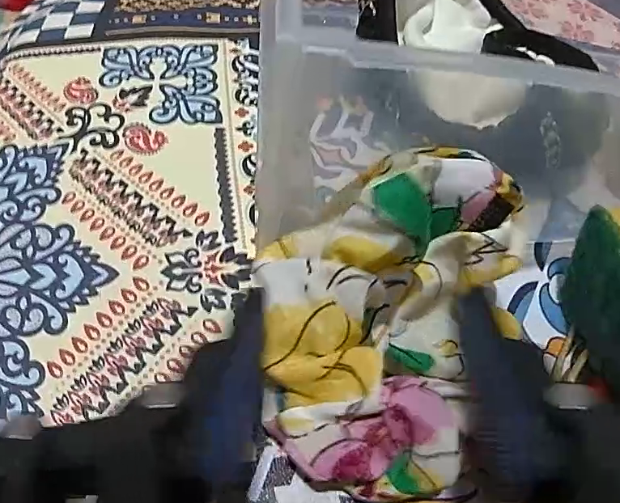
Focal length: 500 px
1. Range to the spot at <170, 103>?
18.2 centimetres
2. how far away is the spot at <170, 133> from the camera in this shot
17.2 centimetres
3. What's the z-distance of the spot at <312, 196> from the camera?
12.3 centimetres
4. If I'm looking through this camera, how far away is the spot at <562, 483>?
6.3 centimetres
